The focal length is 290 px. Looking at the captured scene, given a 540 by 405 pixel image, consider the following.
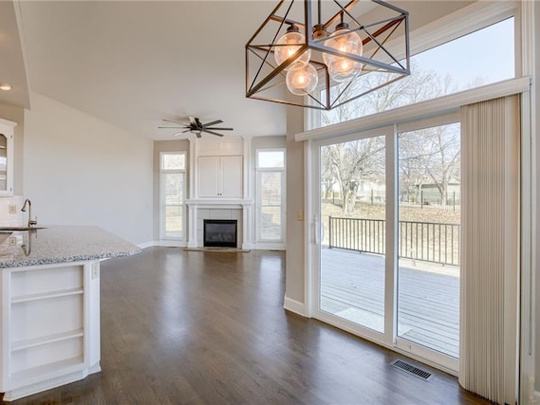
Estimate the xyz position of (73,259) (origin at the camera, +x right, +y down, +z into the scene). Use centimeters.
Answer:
(-134, 39, 193)

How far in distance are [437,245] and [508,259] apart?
52 cm

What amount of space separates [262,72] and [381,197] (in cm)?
236

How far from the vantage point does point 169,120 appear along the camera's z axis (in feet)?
20.6

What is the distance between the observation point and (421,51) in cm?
248

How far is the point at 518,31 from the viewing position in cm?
195

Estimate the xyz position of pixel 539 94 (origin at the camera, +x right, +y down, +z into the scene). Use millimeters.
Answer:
(1651, -665, 1870)

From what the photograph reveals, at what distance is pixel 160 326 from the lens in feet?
10.0

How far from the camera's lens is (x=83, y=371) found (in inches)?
85.1

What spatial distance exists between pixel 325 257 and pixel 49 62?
13.9 feet

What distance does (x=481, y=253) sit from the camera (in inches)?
81.8

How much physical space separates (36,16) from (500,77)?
157 inches

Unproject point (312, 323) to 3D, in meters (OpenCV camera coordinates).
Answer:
(0.46, 1.33, 3.23)

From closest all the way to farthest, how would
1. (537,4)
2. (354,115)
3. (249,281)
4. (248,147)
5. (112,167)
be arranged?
(537,4)
(354,115)
(249,281)
(112,167)
(248,147)

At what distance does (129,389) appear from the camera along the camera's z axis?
207 centimetres

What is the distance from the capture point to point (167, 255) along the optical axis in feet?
22.4

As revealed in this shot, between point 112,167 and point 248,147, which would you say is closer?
point 112,167

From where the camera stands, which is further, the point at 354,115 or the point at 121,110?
the point at 121,110

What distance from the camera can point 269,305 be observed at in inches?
146

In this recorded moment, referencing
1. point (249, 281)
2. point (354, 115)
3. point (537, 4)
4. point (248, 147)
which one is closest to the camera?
point (537, 4)

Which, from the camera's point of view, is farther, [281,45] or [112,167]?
[112,167]

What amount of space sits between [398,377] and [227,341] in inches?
57.9

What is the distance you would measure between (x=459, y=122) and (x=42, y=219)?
20.0 ft
